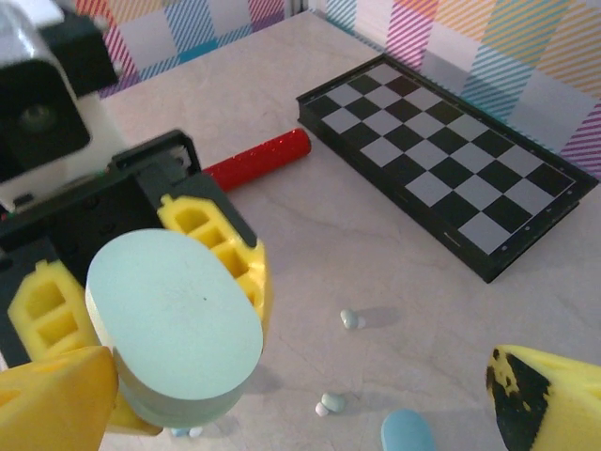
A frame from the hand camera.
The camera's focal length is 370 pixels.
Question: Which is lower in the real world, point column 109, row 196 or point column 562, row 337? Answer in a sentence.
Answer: Of point column 109, row 196 and point column 562, row 337, point column 562, row 337 is lower.

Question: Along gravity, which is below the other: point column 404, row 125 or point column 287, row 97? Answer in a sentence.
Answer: The one that's lower is point column 287, row 97.

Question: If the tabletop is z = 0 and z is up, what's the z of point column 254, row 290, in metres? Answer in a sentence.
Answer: Point column 254, row 290 is 0.267 m above the tabletop.

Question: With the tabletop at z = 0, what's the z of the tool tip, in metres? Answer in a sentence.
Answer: The fingertips are 0.288 m off the tabletop.

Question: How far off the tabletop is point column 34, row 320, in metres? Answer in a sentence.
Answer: Measured up from the tabletop, point column 34, row 320 is at 0.279 m.

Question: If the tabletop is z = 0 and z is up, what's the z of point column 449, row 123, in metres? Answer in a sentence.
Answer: Measured up from the tabletop, point column 449, row 123 is at 0.042 m.

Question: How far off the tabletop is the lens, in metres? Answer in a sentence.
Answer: The lens's height over the tabletop is 0.384 m.

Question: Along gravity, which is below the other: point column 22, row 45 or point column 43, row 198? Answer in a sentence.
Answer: The one that's lower is point column 43, row 198.

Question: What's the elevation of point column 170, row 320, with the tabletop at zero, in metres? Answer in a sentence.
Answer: Measured up from the tabletop, point column 170, row 320 is at 0.289 m.

